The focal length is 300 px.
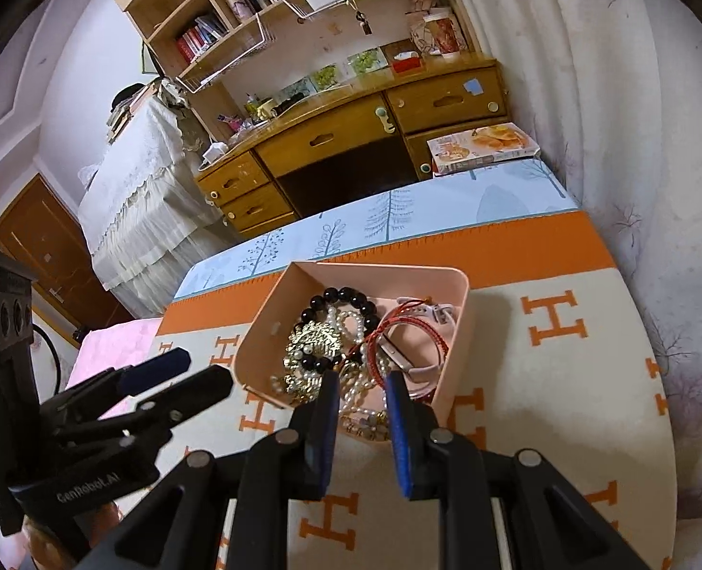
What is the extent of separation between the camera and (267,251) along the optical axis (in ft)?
1.44

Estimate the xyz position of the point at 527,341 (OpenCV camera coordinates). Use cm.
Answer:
(12.6, 3.9, 18.1)

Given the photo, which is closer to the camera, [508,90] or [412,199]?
[412,199]

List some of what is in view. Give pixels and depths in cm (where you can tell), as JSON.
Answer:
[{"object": "black bead bracelet", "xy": [347, 295]}, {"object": "pink tray", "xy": [265, 328], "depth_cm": 26.2}, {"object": "pink-strapped watch", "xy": [423, 371], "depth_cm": 18.4}, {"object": "red cord bracelet", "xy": [409, 321]}]

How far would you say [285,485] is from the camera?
0.06 meters

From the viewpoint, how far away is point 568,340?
16.4 cm

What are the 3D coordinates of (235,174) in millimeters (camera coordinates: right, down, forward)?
(-446, -432, 1019)

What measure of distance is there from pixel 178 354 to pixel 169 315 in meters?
0.37

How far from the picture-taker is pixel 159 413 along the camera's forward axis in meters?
0.10

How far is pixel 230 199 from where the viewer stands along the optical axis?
3.669 ft

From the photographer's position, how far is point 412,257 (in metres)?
0.29

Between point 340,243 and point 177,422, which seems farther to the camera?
point 340,243

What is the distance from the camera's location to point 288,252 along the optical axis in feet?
1.32

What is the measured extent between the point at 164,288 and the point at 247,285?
4.882 feet

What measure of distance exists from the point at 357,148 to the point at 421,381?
94.5cm

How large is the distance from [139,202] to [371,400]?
5.026 feet

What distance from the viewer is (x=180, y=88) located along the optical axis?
0.91 metres

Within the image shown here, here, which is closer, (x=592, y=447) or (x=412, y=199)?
(x=592, y=447)
